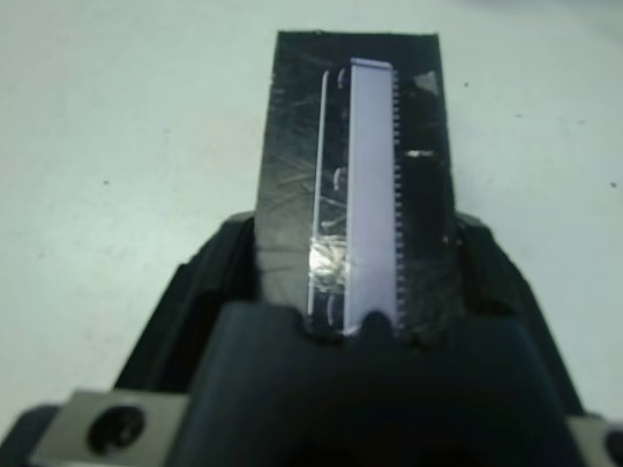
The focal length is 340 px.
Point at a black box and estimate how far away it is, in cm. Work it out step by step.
Location: (358, 232)
Endpoints: (260, 186), (451, 186)
Size in the image = 451 - 260 = 191 px
Actual size ≈ 5.3 cm
Depth = focal length · actual size / size in the image = 340 · 5.3 / 191 = 9.4 cm
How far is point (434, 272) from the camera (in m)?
0.085
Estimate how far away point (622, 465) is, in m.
0.049
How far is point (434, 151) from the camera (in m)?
0.097
